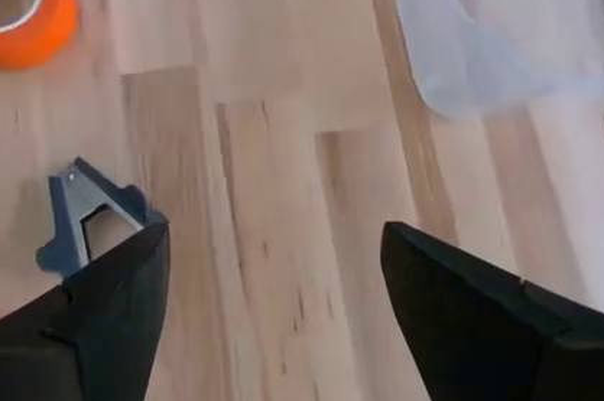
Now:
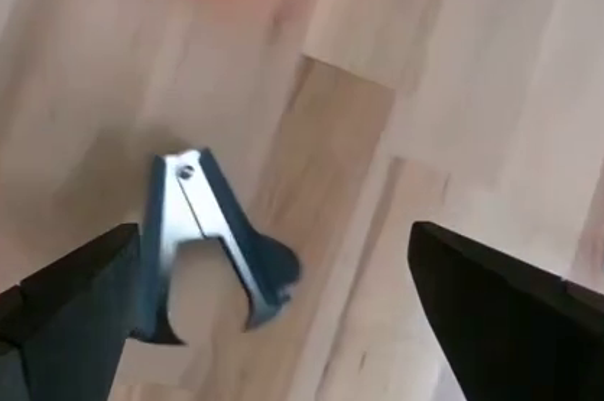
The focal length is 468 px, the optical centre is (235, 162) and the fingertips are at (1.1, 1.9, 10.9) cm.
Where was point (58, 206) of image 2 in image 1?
[12, 237]
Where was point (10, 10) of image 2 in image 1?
out of view
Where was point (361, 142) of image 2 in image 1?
[187, 106]
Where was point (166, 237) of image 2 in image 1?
[73, 221]
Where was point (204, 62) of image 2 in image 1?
[63, 111]
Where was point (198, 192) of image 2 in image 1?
[83, 185]
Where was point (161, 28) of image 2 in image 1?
[28, 105]
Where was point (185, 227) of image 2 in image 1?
[83, 210]
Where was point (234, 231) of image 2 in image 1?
[111, 196]
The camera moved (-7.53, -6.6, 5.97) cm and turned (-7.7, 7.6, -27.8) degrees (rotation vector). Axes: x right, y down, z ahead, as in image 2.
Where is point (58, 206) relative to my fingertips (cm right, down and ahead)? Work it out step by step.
Same point in image 1: (12, 237)
Lens distortion: small
Without the rotation = (12, 237) rotated by (7.7, -7.6, 27.8) degrees = (-63, 42)
Shift in y = 42 - 206 = -164 px
Pixels from centre = 42 - 162 = -120 px
Depth = (focal length · move down - pixels from centre · move ahead) / shift = (468 · (-6.6) - (-120) · 5.97) / (-164) = (-3088.8 - (-716.4)) / (-164) = -2372.4 / (-164) = 14.5 cm
Right of the camera = (x - centre x) · depth / focal length = (58 - 235) · 14.5 / 468 = -5.5 cm
Down from the camera = (y - centre y) · depth / focal length = (206 - 162) · 14.5 / 468 = 1.4 cm
From the fingertips = (right, down, depth) - fingertips = (-5.5, 1.4, 14.5) - (1.1, 1.9, 10.9) = (-6.6, -0.5, 3.6) cm
Between the fingers? no
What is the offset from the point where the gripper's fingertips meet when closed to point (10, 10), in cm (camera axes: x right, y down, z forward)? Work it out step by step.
Same point in image 1: out of view, so can't triangulate
Estimated depth ≈ 13.9 cm
Right of the camera = (x - centre x) · depth / focal length = (10 - 235) · 13.9 / 468 = -6.7 cm
Down from the camera = (y - centre y) · depth / focal length = (10 - 162) · 13.9 / 468 = -4.5 cm
From the fingertips = (right, down, depth) - fingertips = (-6.7, -4.5, 13.9) - (1.1, 1.9, 10.9) = (-7.8, -6.4, 3.0) cm
Between the fingers? no
